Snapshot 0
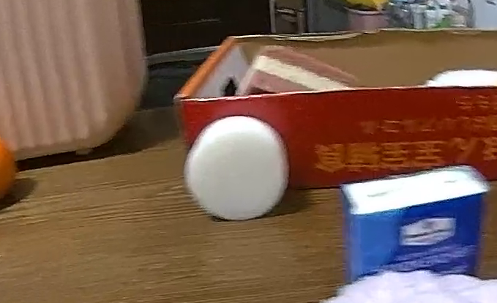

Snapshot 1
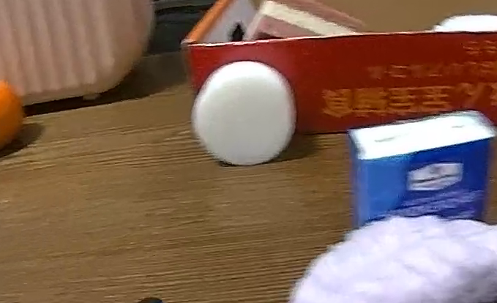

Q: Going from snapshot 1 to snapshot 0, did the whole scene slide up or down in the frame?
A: down
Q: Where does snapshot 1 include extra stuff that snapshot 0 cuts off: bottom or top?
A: bottom
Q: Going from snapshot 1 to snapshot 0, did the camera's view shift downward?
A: no
